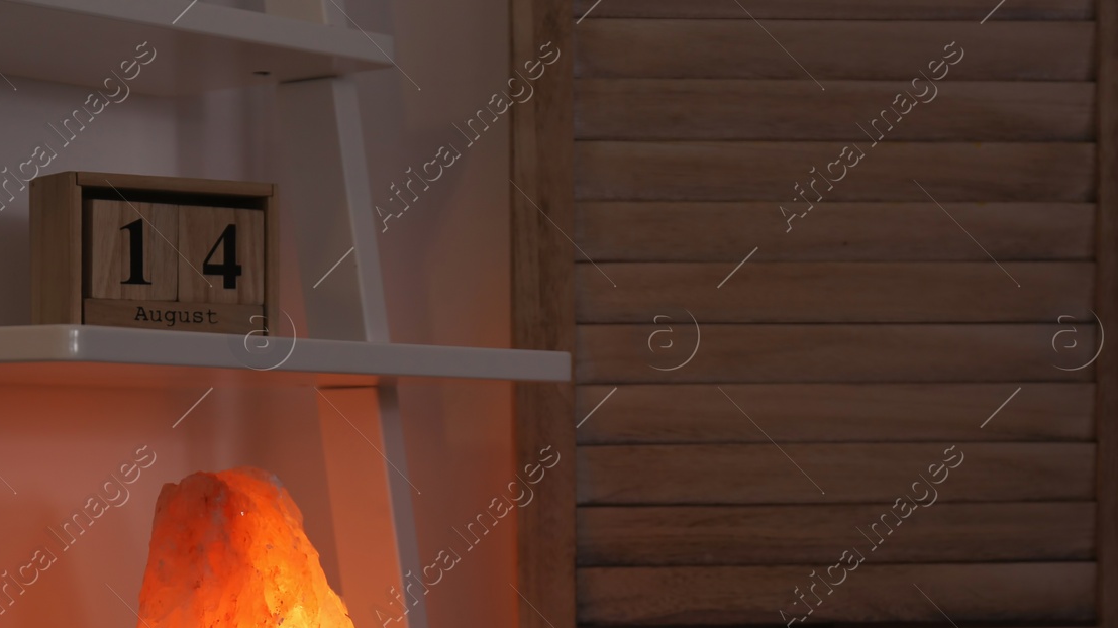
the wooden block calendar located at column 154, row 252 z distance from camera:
4.7 feet
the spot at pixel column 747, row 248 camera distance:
5.6 feet
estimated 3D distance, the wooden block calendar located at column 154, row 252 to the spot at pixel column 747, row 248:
1.5 feet
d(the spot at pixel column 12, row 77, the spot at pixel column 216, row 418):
0.9 feet
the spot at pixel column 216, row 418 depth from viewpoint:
5.5 feet
